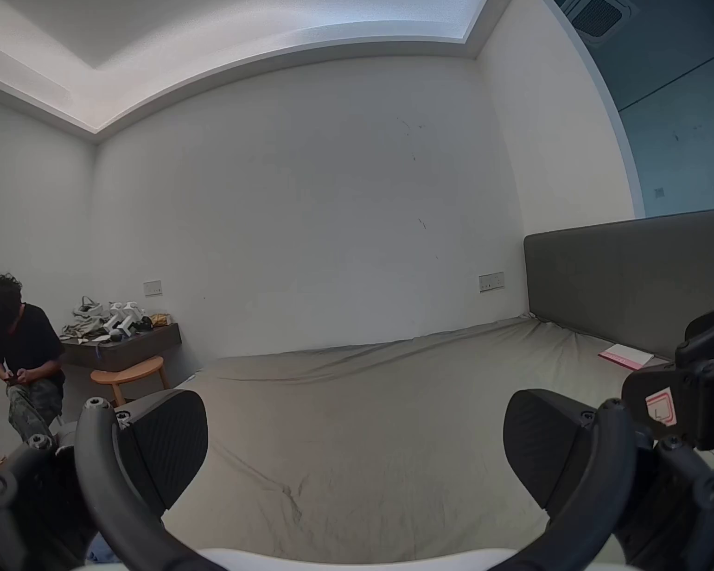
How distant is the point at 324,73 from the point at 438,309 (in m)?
1.686

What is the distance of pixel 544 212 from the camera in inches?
47.97

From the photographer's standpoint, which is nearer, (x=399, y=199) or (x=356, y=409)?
(x=356, y=409)

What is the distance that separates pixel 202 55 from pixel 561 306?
2.879 meters

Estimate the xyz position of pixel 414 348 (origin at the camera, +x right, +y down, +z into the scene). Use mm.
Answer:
(294, 329, 1319)

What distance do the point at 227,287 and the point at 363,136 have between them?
1222 millimetres

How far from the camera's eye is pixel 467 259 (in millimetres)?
1459

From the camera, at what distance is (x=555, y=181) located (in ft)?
3.473

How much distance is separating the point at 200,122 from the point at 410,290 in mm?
1803

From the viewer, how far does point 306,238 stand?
4.750 feet

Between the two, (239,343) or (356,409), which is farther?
(239,343)

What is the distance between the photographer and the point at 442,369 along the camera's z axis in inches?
41.06

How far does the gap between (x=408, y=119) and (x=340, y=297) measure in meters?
1.160

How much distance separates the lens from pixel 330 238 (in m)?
1.448

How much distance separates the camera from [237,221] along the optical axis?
143.8 centimetres

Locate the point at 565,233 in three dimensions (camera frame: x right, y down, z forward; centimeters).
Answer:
(103.6, -23.4, 102.2)

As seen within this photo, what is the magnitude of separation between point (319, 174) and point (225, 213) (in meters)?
0.619

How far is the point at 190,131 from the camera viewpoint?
1.380 meters

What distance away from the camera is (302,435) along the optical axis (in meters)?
0.715

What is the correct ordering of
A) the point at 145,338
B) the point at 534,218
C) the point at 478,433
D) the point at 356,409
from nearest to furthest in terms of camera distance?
the point at 478,433
the point at 356,409
the point at 145,338
the point at 534,218

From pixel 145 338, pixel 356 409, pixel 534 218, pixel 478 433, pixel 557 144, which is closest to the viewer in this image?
pixel 478 433

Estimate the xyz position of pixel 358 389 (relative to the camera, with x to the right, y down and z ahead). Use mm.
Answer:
(6, 409, 992)

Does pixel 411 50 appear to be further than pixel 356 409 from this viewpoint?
Yes
